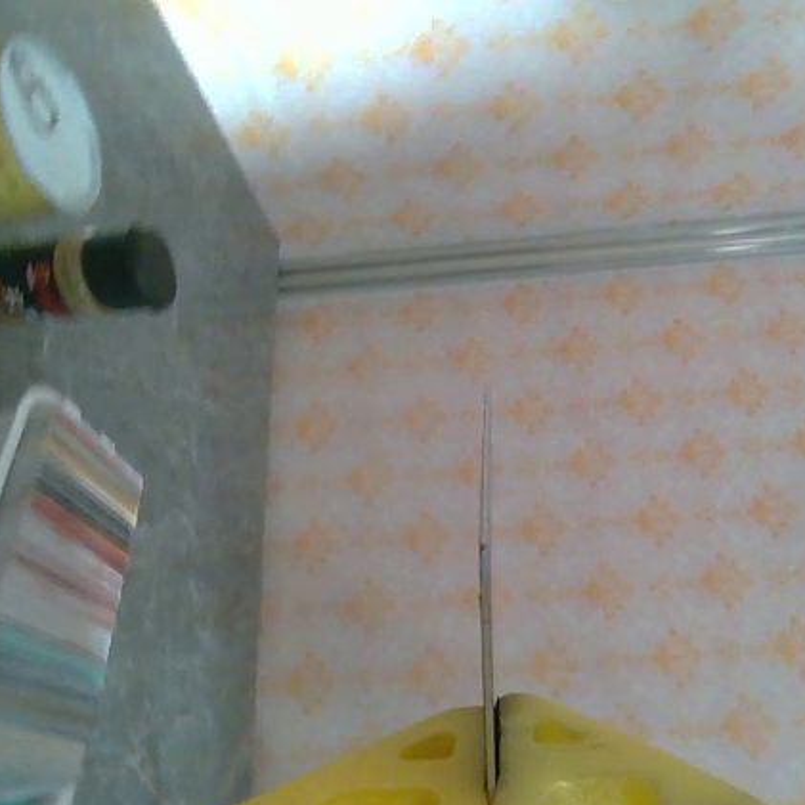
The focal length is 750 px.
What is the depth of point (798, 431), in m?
0.826
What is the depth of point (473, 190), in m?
0.832
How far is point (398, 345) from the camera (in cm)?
90.2
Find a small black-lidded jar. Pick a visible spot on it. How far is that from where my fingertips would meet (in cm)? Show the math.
Where the fingertips would meet: at (505, 739), depth: about 9.4 cm
Small black-lidded jar: at (115, 272), depth: about 33.4 cm
Forward = object depth - fingertip depth = 33.4 - 9.4 = 24.0 cm
Right of the fingertips: about -17.1 cm
Down from the fingertips: about -11.9 cm
Straight-line distance = sqrt(forward^2 + right^2 + down^2) = sqrt(24.0^2 + (-17.1)^2 + (-11.9)^2) = 31.8 cm
